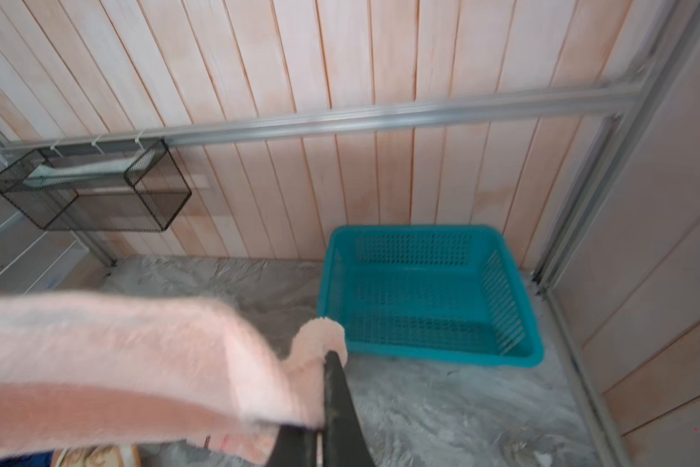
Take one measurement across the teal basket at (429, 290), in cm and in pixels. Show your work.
Real span ≈ 36.2 cm
Edge pixels: (319, 288), (529, 297)
Apparent span = √((529 - 319)² + (297 - 288)²) = 210 px
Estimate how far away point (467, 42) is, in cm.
40.5
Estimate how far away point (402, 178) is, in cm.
57.0
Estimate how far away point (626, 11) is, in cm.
35.0
